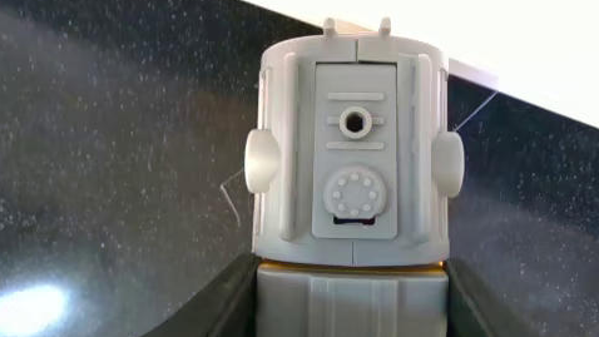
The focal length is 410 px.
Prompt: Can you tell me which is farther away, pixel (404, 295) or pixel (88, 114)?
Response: pixel (88, 114)

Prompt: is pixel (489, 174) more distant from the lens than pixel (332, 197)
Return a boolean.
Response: true

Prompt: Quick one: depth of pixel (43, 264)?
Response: 22.4 cm

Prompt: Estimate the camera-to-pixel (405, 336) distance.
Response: 8.3 cm

